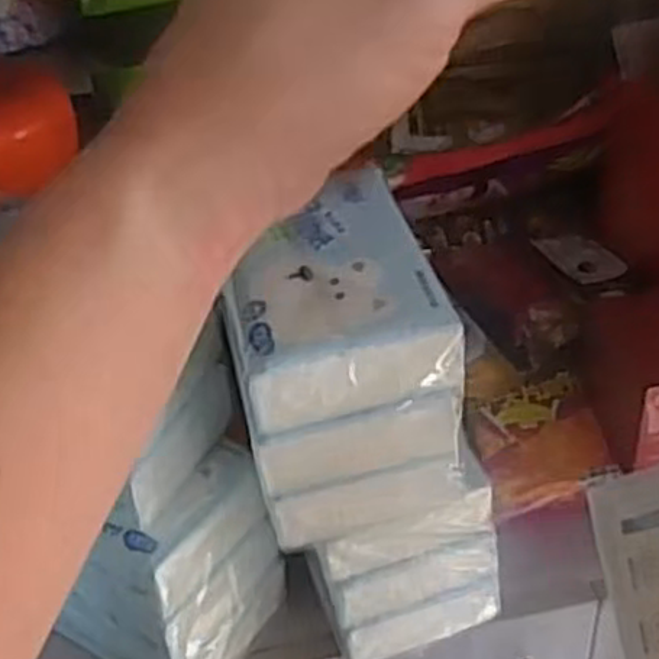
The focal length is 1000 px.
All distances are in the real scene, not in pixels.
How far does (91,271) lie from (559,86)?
72.9 cm

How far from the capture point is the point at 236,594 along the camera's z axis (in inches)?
22.27

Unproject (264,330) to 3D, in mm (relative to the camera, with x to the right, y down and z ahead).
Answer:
(-28, 1, 436)

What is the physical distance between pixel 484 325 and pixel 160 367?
55.9cm

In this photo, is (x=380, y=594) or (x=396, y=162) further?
(x=396, y=162)

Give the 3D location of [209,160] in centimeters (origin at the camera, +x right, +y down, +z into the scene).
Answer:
(-2.4, -3.4, 20.3)

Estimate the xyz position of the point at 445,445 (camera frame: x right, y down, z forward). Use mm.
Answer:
(56, 56, 478)

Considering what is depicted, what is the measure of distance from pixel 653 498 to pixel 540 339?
0.43m

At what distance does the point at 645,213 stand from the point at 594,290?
0.236ft

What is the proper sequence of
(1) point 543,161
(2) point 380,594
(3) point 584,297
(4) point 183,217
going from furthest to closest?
(1) point 543,161 > (3) point 584,297 > (2) point 380,594 > (4) point 183,217

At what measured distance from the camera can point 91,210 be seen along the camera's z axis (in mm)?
200

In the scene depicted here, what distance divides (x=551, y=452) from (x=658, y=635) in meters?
0.38

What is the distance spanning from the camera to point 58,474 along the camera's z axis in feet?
0.66

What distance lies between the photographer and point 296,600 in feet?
2.04

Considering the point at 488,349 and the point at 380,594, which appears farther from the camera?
the point at 488,349

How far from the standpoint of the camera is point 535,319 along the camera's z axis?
2.426 feet

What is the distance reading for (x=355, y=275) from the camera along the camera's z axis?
45.6cm

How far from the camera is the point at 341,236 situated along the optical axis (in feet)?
1.57

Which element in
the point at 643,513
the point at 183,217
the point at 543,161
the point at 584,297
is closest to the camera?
the point at 183,217

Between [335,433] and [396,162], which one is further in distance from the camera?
[396,162]

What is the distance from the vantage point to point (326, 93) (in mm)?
204

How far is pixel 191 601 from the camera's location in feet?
1.74

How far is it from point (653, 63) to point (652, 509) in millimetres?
519
